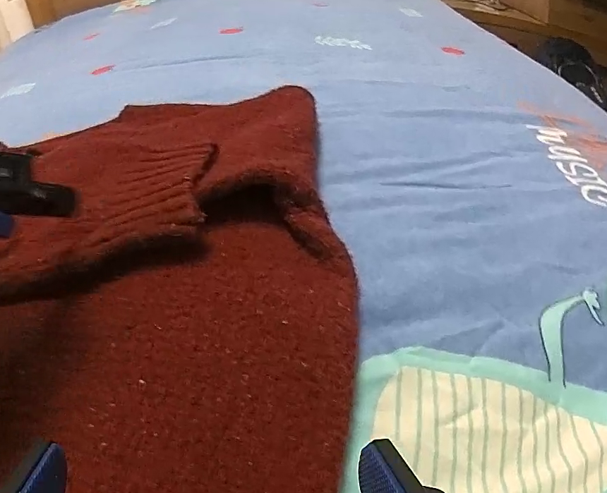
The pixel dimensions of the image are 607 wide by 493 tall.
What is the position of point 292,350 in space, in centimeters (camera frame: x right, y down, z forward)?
(-0.4, 4.6, 18.9)

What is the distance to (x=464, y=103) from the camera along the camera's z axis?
0.44m

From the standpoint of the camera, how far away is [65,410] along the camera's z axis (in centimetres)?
17.0

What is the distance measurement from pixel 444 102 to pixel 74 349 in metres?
0.42

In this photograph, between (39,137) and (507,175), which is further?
(39,137)

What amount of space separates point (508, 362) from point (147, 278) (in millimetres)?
196

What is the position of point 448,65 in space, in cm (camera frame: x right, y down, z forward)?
(21.0, -25.6, 55.0)

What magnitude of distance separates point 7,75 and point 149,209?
33.29 inches

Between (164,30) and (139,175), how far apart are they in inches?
26.60

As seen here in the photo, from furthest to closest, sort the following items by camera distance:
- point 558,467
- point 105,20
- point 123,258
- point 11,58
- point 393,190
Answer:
point 105,20 → point 11,58 → point 393,190 → point 123,258 → point 558,467

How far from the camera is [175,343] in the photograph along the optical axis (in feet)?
0.65

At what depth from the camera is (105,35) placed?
85.9 centimetres

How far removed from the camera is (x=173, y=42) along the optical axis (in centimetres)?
69.1

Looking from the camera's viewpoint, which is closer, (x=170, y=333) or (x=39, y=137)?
(x=170, y=333)

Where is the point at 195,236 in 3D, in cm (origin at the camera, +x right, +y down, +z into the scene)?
(-5.9, -0.6, 23.5)

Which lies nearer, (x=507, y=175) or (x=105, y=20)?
(x=507, y=175)

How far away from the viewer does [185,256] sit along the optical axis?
0.24m

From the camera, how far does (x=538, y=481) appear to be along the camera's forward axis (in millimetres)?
152

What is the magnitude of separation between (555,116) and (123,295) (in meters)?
0.49

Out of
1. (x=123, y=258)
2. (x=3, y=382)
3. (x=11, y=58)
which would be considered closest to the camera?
(x=3, y=382)

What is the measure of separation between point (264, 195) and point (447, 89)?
1.037 ft

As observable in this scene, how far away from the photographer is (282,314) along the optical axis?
204 mm

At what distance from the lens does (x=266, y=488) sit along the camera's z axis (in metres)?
0.15
